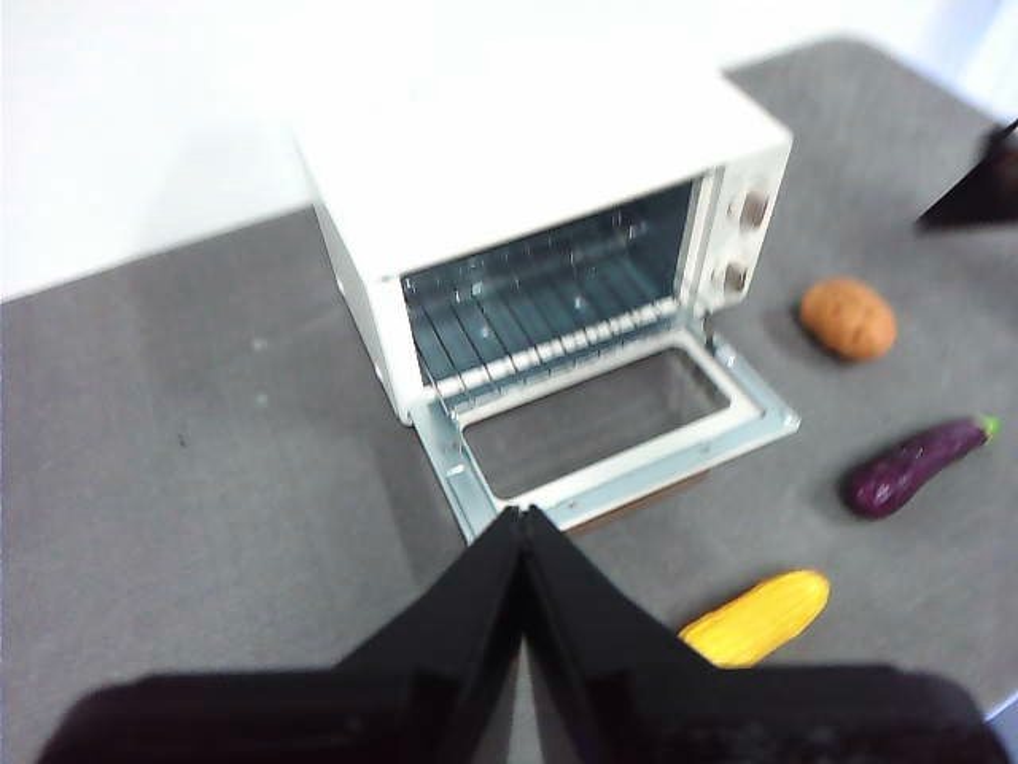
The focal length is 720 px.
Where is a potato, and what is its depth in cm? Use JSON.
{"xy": [843, 311], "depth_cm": 66.3}
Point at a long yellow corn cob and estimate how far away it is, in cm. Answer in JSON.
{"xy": [737, 635], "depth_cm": 49.6}
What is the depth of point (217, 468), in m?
0.638
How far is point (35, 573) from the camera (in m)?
0.579
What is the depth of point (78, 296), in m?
0.779
